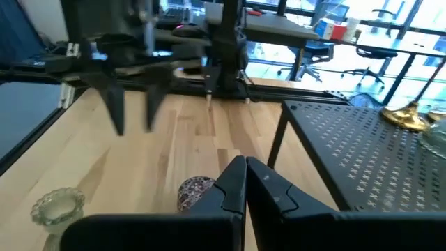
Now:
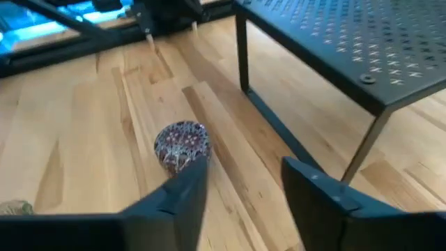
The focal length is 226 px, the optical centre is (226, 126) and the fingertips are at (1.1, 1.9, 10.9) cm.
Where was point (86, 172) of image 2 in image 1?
[118, 184]
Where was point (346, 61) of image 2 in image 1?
[351, 187]
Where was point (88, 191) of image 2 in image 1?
[114, 200]
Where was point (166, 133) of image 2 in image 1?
[193, 182]
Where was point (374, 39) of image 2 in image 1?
[382, 178]
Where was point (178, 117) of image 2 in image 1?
[206, 171]
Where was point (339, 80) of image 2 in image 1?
[338, 198]
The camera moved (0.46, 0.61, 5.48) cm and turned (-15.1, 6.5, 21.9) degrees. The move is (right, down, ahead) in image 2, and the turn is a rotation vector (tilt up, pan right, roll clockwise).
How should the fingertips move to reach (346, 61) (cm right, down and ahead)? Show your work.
Same point in image 1: (351, 187)
Lens distortion: small
Without the rotation = (351, 187) rotated by (15.1, -6.5, -21.9) degrees = (321, 83)
Shift in x = 321 − 346 = -25 px
Pixels from centre = 321 − 226 = 95 px
Depth = (focal length × move right − pixels from centre × move ahead) / shift = (226 × 0.46 − 95 × 5.48) / (-25) = (103.96 − 520.6) / (-25) = -416.64 / (-25) = 16.7 cm
Right of the camera = (x − centre x) × depth / focal length = (346 − 226) × 16.7 / 226 = 8.9 cm
Down from the camera = (y − centre y) × depth / focal length = (61 − 126) × 16.7 / 226 = -4.8 cm
Offset = (right, down, depth) − fingertips = (8.9, -4.8, 16.7) − (1.1, 1.9, 10.9) = (7.8, -6.7, 5.8) cm
If I closed now, would that point be between the fingertips? no
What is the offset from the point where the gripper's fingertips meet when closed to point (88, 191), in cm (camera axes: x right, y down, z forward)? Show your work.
Same point in image 1: (114, 200)
Lens distortion: small
Without the rotation = (114, 200) rotated by (15.1, -6.5, -21.9) degrees = (115, 181)
Shift in x = 115 − 88 = 27 px
Pixels from centre = 115 − 226 = -111 px
Depth = (focal length × move right − pixels from centre × move ahead) / shift = (226 × 0.46 − (-111) × 5.48) / 27 = (103.96 − (-608.28)) / 27 = 712.24 / 27 = 26.4 cm
Right of the camera ≈ -16.3 cm
Down from the camera ≈ 7.7 cm
Offset = (right, down, depth) − fingertips = (-16.3, 7.7, 26.4) − (1.1, 1.9, 10.9) = (-17.4, 5.8, 15.5) cm
If I closed now, would that point be between the fingertips? no
